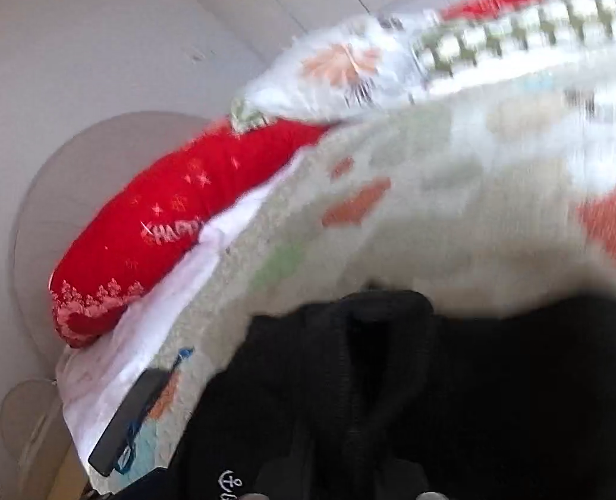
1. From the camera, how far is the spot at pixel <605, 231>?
Around 16.1 centimetres.
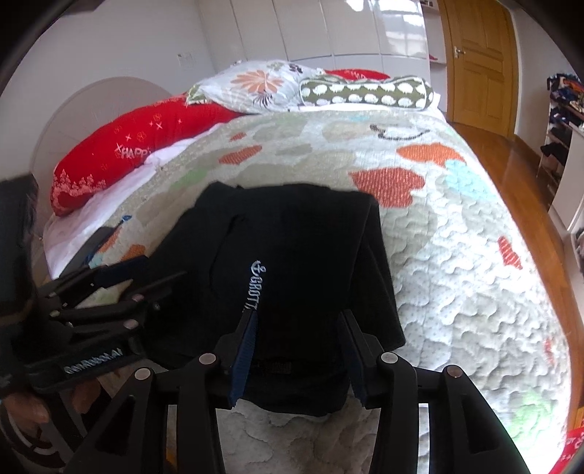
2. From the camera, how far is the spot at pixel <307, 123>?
Around 44.8 centimetres.
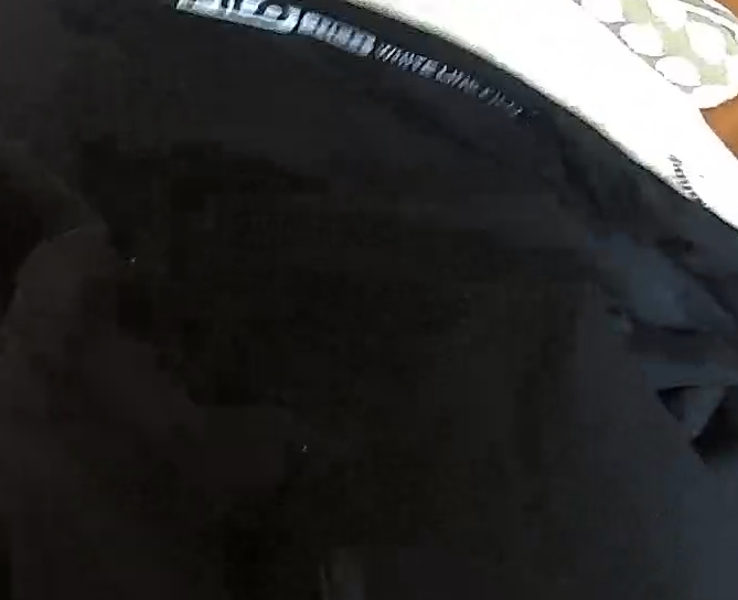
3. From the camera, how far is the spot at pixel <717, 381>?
Around 23.4 centimetres.
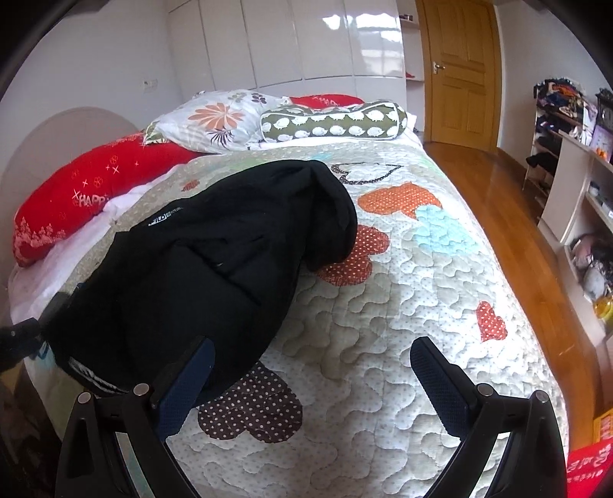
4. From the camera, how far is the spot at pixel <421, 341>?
Around 9.6 centimetres.
